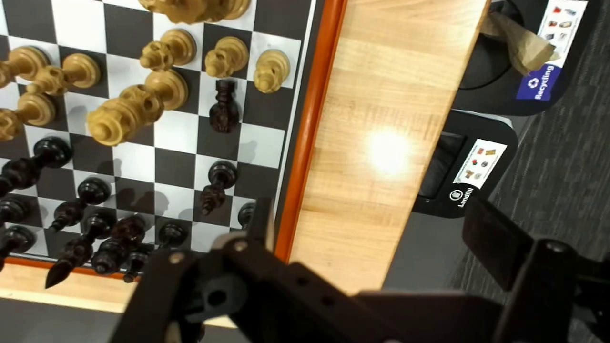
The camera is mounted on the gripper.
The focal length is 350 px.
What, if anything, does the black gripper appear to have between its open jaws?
Nothing, it looks empty
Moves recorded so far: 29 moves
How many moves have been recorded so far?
29 moves
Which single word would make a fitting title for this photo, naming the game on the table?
Chess
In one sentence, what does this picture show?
A black gripper is above a wooden table holding a chess board with light and dark pieces, with waste bins on the floor beside it.
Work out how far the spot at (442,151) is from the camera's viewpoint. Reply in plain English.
Judging by eye, the spot at (442,151) is 88.0 cm from the camera.
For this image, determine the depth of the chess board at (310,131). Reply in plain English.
The depth of the chess board at (310,131) is 32.3 cm.
